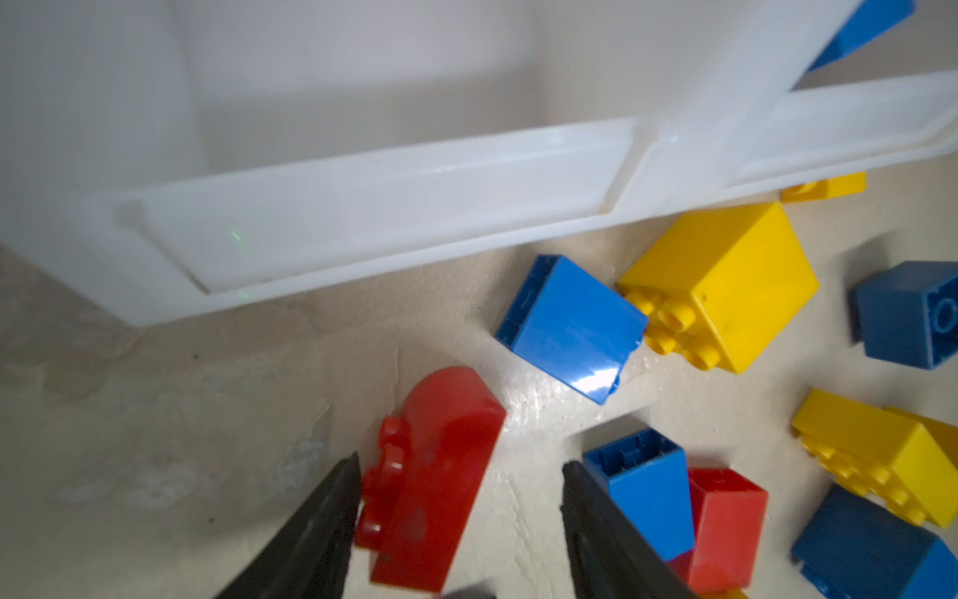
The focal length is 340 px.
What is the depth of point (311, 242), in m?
0.06
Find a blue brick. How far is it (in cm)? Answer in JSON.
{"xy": [570, 327], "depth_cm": 10.4}
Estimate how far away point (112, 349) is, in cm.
9.1
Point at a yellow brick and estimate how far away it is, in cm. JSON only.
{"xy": [723, 279], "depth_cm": 9.6}
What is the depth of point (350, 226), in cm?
6.5
